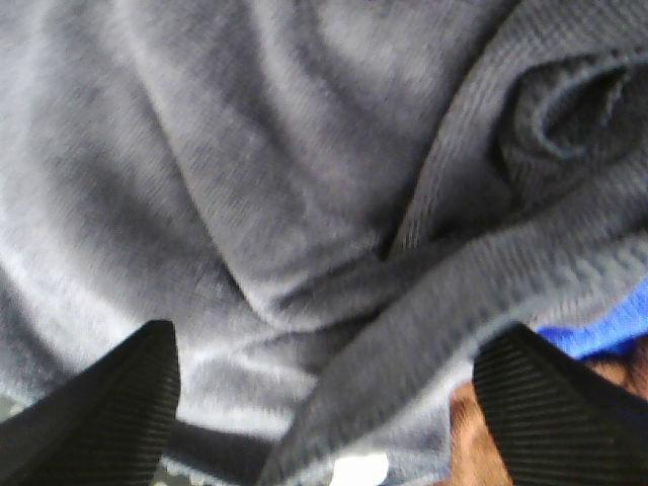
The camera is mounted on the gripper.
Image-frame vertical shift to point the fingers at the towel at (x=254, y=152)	Up.
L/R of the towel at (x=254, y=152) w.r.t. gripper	Left.
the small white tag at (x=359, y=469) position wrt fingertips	Right by 0.012 metres, down by 0.055 metres, forward by 0.017 metres.
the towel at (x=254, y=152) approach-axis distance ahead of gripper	0.021 metres.
